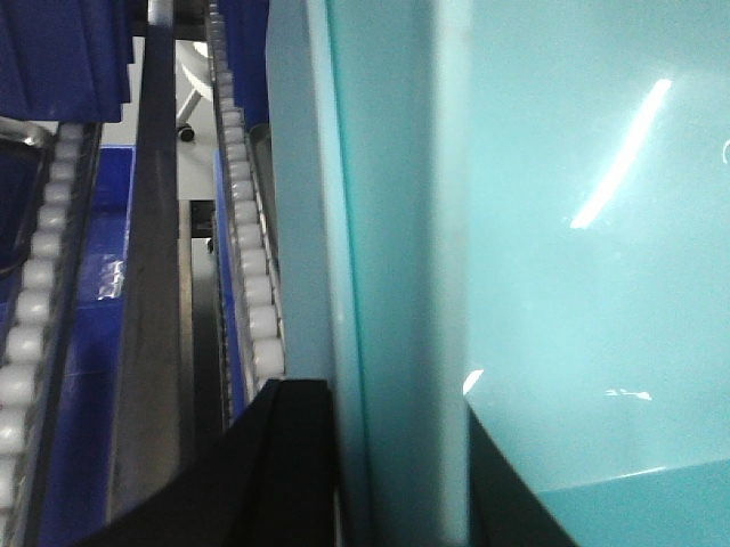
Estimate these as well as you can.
Prompt: The spot at (x=707, y=259) or the spot at (x=111, y=31), which one's closer? Reply in plain English.
Response: The nearer to the camera, of the spot at (x=111, y=31) and the spot at (x=707, y=259), is the spot at (x=707, y=259).

Prompt: Give me the depth of the spot at (x=632, y=389). Reply in plain English.
Response: The camera sees the spot at (x=632, y=389) at a depth of 20.8 cm.

Prompt: distance camera the spot at (x=546, y=256)
Reply in plain English.
Response: Relative to the camera, the spot at (x=546, y=256) sits at a depth of 19.4 cm.

Prompt: What's the straight distance from the spot at (x=632, y=389) over to the spot at (x=546, y=256)? Reply in plain English.
Response: Taking depth into account, the spot at (x=632, y=389) and the spot at (x=546, y=256) are 6.2 cm apart.

